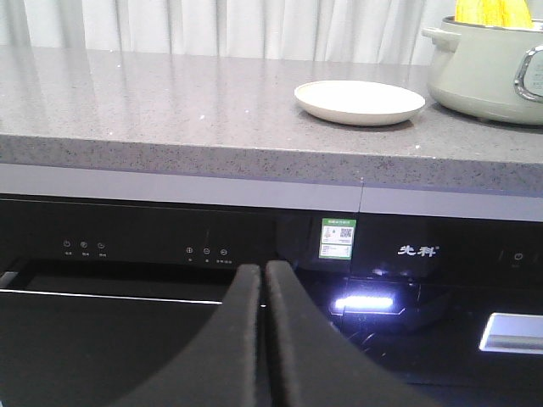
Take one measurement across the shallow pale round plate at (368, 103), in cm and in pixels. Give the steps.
Physical span ~ 18.6 cm
Endpoints: (299, 103), (424, 103)
Span in pixels = 424 - 299 = 125 px
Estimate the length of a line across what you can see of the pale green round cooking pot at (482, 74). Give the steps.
Physical span ~ 12.6 cm
Endpoints: (482, 25), (482, 117)
Span in pixels = 117 - 25 = 92 px
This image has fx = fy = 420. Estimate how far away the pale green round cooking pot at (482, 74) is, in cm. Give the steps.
Distance from the camera = focal length * physical span / span in pixels = 420 * 12.6 / 92 = 57.5 cm
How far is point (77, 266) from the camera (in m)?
0.616
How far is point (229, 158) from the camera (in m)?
0.526
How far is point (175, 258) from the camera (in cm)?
60.4
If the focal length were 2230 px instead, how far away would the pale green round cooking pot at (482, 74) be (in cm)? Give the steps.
Distance from the camera = focal length * physical span / span in pixels = 2230 * 12.6 / 92 = 305.4 cm
